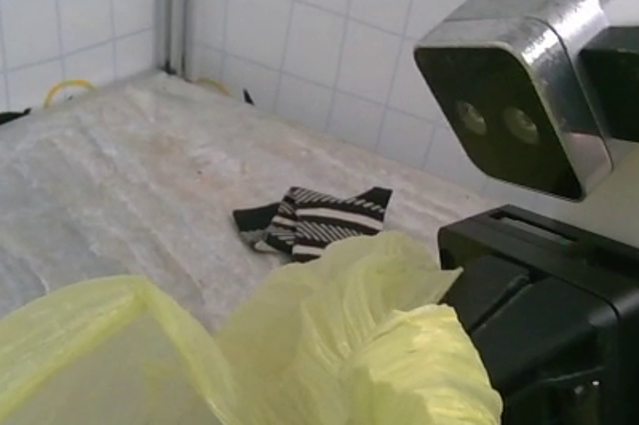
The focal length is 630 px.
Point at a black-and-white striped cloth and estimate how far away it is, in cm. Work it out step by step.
Pixel: (309, 221)
Endpoints: (249, 245), (387, 188)
Size in the image = √((387 − 249)² + (245 − 188)²) = 149 px
Physical size ≈ 13.8 cm
Distance from the camera = focal length × physical size ÷ size in the image = 630 × 13.8 ÷ 149 = 58.3 cm
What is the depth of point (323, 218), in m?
0.537
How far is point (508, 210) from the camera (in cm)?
19.1
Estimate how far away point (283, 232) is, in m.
0.523
